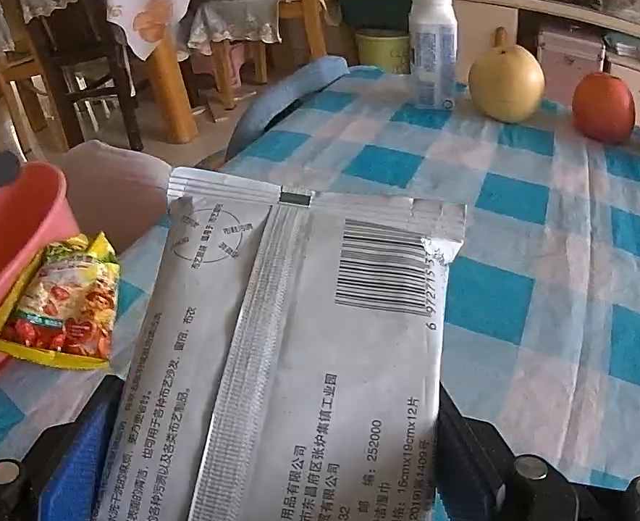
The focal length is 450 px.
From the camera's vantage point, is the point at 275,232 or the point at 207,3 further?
the point at 207,3

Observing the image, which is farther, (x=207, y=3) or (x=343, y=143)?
(x=207, y=3)

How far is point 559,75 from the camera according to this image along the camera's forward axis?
1127mm

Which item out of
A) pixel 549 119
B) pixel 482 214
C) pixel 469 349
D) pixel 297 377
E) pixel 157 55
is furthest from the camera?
pixel 157 55

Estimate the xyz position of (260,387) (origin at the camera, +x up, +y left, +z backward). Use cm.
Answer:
(-2.8, 1.3, -9.5)

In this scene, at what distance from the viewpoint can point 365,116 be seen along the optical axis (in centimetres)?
44.3

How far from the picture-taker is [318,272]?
0.114 m

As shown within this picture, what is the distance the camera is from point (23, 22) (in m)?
1.099

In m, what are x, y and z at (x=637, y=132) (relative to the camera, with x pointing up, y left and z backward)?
(0.143, -0.367, -0.399)

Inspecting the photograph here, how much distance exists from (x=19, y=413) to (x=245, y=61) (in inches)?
73.21

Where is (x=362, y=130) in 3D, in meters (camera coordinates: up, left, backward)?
(0.125, -0.042, -0.416)

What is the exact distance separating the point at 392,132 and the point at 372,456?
0.365 m

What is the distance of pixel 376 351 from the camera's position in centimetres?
10.2

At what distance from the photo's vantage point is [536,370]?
210 mm

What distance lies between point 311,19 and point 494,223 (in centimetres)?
126.0

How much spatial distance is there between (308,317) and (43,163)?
0.330 m

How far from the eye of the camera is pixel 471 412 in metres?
0.197

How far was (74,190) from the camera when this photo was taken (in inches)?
17.55

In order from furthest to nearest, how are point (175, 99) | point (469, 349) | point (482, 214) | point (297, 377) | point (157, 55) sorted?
1. point (175, 99)
2. point (157, 55)
3. point (482, 214)
4. point (469, 349)
5. point (297, 377)

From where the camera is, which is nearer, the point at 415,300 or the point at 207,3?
the point at 415,300

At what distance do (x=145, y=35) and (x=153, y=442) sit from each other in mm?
1383

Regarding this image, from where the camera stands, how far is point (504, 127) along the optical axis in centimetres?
40.9

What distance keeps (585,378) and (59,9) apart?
157.1cm
